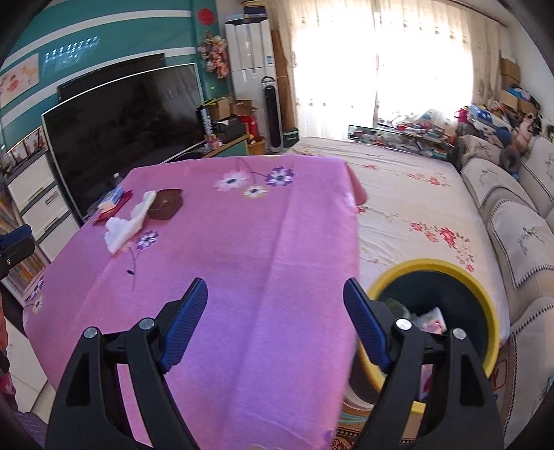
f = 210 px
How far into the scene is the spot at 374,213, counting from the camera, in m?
1.12 m.
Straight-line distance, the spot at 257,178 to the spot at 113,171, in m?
1.45 m.
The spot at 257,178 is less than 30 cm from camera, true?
Nope.
